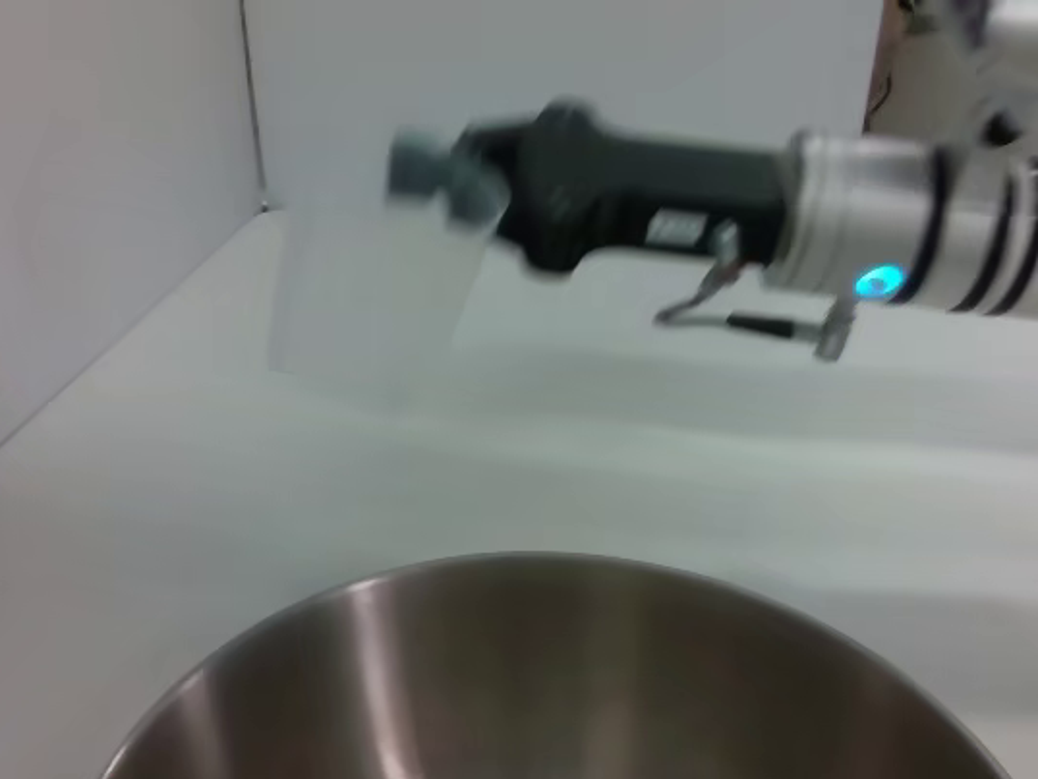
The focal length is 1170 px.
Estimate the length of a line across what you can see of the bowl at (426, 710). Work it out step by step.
Actual size ~ 21.1 cm
Edges: (126, 741), (975, 741)
Size in the image = 975 - 126 = 849 px
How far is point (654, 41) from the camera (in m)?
0.726
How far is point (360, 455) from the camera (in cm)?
57.0
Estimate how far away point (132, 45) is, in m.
0.661
